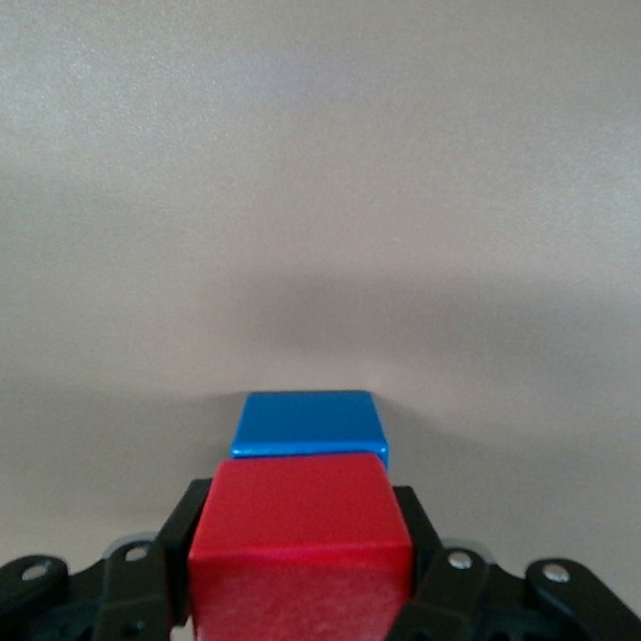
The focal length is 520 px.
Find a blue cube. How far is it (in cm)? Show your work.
Pixel: (309, 425)
Endpoints: (239, 421), (384, 431)
Size in pixels = sqrt((384 - 239)^2 + (431 - 421)^2) = 145 px
Physical size: about 4.9 cm
Depth = focal length * physical size / size in pixels = 520 * 4.9 / 145 = 17.6 cm
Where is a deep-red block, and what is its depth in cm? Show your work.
Pixel: (301, 548)
Endpoints: (191, 547), (411, 547)
Size in pixels = 411 - 191 = 220 px
Physical size: about 5.1 cm
Depth = focal length * physical size / size in pixels = 520 * 5.1 / 220 = 12.1 cm
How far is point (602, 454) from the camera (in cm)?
21.9
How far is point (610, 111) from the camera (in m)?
0.19
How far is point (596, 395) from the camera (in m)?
0.21
